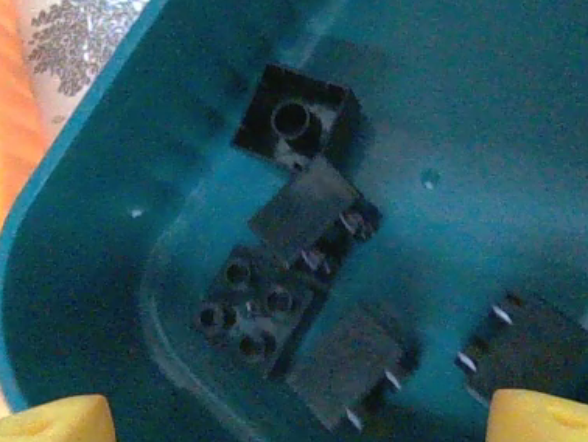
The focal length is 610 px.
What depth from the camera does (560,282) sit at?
18.6cm

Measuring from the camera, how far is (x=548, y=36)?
19.8cm

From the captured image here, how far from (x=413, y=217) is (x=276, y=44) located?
7.7 centimetres

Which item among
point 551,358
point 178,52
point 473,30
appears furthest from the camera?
point 473,30

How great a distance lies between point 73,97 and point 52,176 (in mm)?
94

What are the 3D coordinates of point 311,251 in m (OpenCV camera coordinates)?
(0.005, 0.009, 0.182)

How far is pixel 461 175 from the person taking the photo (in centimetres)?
20.0

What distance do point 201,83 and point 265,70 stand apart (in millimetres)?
21

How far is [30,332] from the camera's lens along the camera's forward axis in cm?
17.4

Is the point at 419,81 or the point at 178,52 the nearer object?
the point at 178,52

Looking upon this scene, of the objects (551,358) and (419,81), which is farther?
(419,81)

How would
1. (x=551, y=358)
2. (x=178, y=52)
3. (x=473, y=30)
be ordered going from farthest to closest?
(x=473, y=30) > (x=178, y=52) > (x=551, y=358)

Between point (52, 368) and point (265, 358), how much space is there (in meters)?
0.062

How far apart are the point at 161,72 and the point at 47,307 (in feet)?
0.255

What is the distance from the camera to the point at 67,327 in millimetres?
188

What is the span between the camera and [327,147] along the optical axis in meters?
0.192

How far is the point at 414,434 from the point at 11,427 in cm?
14.0

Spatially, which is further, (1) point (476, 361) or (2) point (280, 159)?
(2) point (280, 159)

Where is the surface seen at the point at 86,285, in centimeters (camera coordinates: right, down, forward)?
(-6.7, 2.1, 19.7)

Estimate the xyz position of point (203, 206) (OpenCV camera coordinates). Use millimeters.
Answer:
(-33, -6, 222)

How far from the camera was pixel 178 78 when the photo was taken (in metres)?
0.187

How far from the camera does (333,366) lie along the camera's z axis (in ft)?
0.564

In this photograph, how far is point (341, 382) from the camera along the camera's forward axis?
0.171 m
